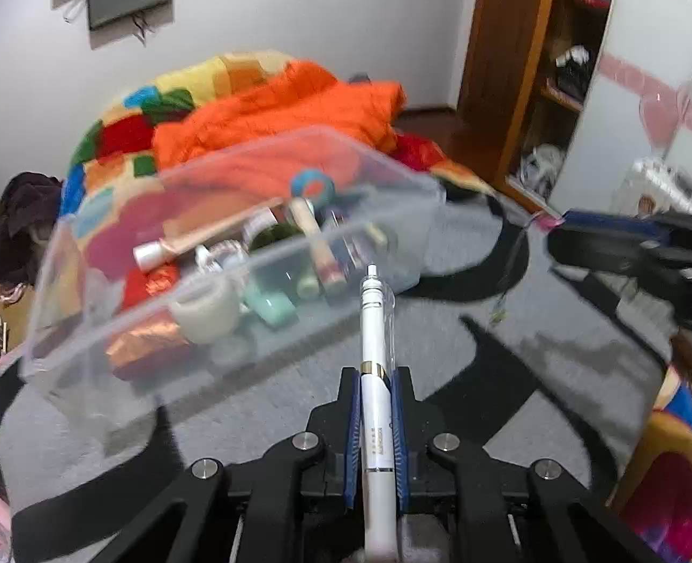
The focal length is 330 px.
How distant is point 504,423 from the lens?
0.15m

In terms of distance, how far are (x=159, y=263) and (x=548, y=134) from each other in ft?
5.79

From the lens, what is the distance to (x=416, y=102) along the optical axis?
213.3 cm

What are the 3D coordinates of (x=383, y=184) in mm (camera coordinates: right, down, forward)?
(27, -73, 239)

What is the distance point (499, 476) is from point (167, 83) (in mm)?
985

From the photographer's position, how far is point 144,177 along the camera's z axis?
0.55 meters

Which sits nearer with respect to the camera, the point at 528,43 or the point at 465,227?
the point at 465,227

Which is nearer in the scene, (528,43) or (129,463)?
(129,463)

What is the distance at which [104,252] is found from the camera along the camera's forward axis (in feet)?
0.76

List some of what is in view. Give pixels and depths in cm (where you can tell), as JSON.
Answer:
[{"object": "white pen", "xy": [378, 431], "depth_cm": 10.2}, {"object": "clear plastic box", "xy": [57, 281]}, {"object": "wooden wardrobe", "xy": [539, 56], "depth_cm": 93.7}]

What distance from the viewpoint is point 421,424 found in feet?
0.28

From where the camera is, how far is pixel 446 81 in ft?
6.91

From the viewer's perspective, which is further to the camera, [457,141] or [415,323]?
[457,141]

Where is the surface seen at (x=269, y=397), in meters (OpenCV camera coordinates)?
(-0.044, 0.065, 0.175)

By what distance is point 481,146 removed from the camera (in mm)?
1989

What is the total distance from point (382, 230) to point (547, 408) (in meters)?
0.14

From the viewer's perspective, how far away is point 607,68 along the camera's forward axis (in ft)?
2.37

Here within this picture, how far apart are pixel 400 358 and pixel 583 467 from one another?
13.0cm
